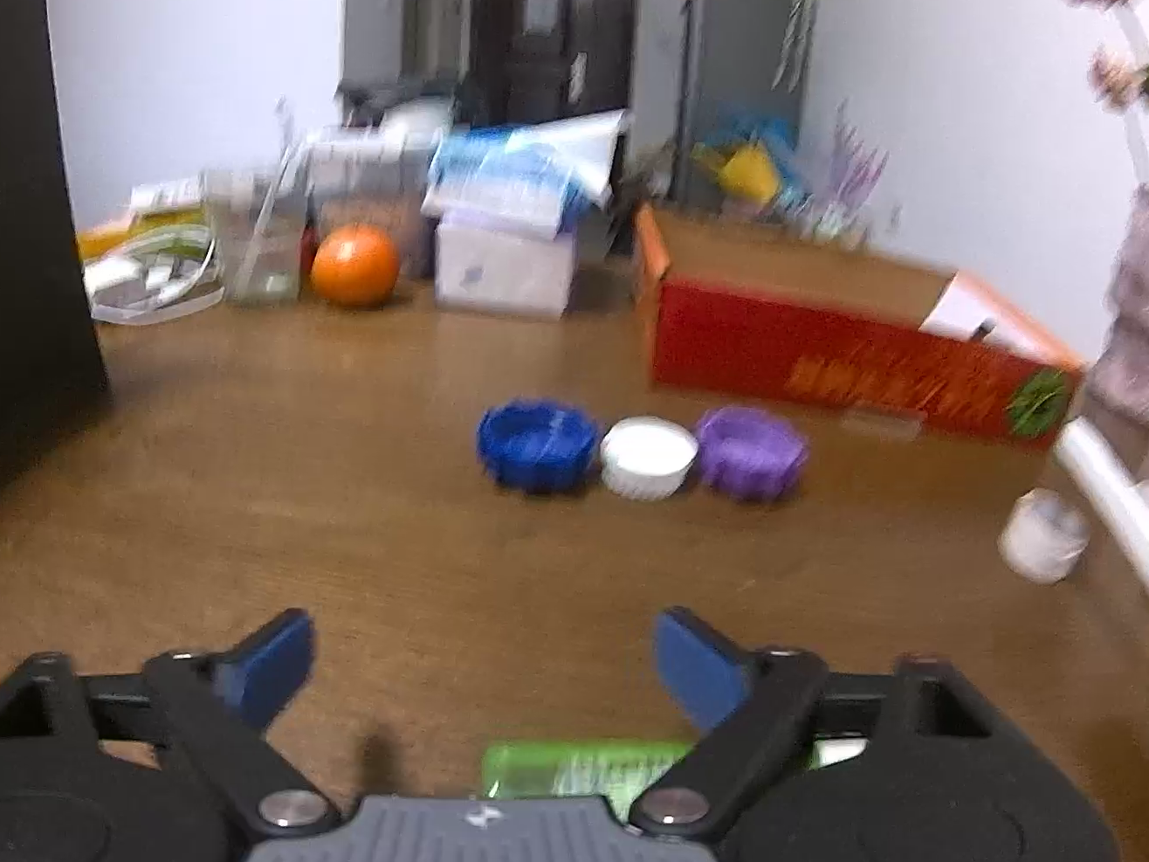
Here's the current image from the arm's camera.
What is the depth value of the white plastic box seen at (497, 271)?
~0.462 m.
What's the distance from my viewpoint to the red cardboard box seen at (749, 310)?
~0.342 m.
